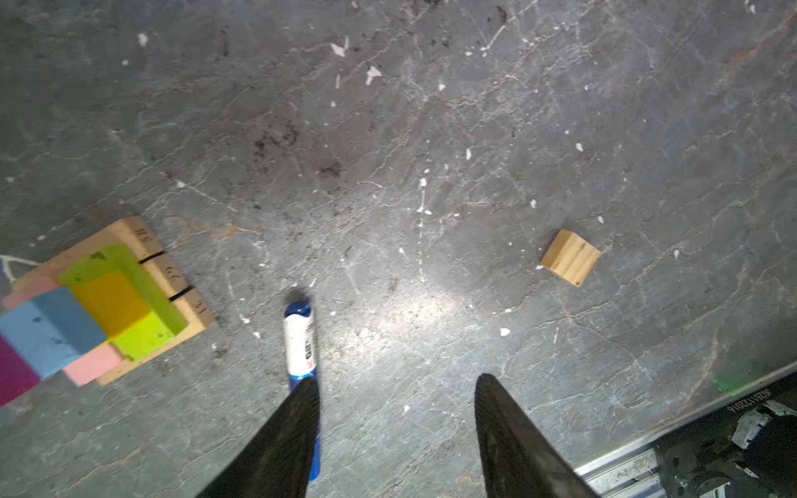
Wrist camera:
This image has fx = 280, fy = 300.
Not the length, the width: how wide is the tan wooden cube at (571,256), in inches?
1.3 inches.
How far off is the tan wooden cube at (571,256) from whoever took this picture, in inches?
8.1 inches.
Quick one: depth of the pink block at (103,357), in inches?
6.4 inches.
